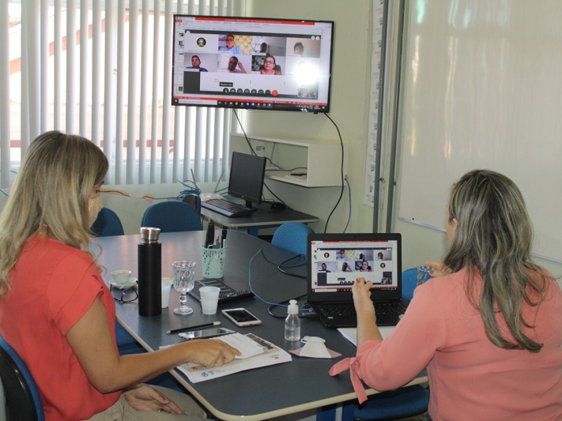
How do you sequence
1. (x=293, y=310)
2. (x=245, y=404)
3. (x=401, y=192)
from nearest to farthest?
(x=245, y=404) < (x=293, y=310) < (x=401, y=192)

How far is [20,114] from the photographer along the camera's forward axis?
4475mm

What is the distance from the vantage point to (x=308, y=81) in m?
4.28

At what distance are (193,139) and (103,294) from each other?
358 cm

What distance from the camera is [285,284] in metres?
2.65

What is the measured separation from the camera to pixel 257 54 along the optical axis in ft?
14.0

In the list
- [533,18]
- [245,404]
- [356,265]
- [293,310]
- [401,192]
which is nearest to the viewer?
[245,404]

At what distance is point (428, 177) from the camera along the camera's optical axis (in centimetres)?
355

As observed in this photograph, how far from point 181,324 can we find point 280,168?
2.99 meters

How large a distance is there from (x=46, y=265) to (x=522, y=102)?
230cm

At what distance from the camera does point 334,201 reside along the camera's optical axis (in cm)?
442

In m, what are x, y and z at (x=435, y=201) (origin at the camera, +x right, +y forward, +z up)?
(0.86, 3.51, 0.05)

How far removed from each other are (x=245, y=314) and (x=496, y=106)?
1.72m

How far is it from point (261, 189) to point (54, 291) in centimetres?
301

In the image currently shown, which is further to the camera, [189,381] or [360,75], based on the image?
[360,75]

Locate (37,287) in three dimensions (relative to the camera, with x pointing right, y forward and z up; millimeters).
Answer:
(-610, 1586, -192)

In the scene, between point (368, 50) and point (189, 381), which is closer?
point (189, 381)

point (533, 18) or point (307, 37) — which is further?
point (307, 37)

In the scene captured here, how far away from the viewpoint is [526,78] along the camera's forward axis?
2.95 m

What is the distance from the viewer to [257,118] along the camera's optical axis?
5278mm

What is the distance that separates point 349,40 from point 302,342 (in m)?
2.70

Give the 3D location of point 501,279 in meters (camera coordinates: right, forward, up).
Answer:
(0.55, 1.58, -0.17)

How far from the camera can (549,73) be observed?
9.30 feet
